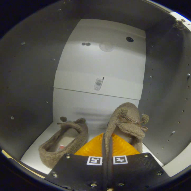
more distant of the spot at <97, 151> / the white shoe cabinet seen at <97, 61>: The white shoe cabinet seen at <97, 61>.
range to the ledge seen at <121, 88>: 31.4 cm.
the spot at <129, 67> depth estimate: 30.8 cm.
the spot at <83, 151> observed depth: 8.1 cm.
depth at the spot at <169, 73>: 16.5 cm.
dist the spot at <129, 67> to the ledge seen at <121, 88>: 10.3 cm.
3D distance between the spot at <119, 53> and the white shoe cabinet seen at <97, 61>: 9.7 cm.
depth at the spot at <51, 100>: 30.9 cm.
